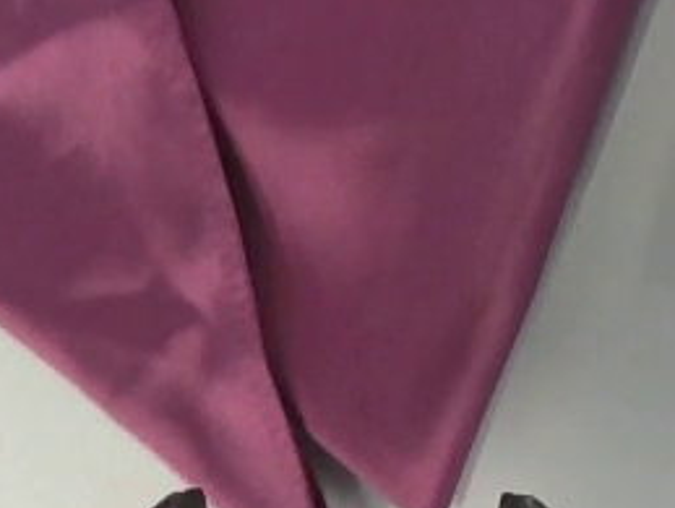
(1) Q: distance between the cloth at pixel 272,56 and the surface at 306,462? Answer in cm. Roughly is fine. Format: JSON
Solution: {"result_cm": 8}
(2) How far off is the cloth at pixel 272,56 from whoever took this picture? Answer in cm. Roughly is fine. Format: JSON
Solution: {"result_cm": 20}
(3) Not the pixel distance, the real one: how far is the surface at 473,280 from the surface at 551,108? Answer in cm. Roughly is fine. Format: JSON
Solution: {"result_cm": 3}
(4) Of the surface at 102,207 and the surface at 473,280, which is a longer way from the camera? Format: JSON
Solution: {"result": "surface at 102,207"}
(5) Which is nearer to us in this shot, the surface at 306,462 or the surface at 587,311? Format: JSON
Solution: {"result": "surface at 587,311"}
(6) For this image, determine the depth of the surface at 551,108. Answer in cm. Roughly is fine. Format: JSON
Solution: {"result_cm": 16}
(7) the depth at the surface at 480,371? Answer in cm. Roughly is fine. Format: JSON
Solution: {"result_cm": 18}
